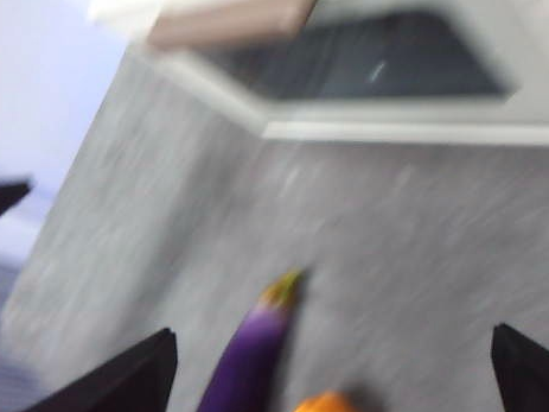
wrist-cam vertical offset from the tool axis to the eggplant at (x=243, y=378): 182 mm down.
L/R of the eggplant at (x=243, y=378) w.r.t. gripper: Left.
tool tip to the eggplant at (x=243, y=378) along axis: 219 mm.
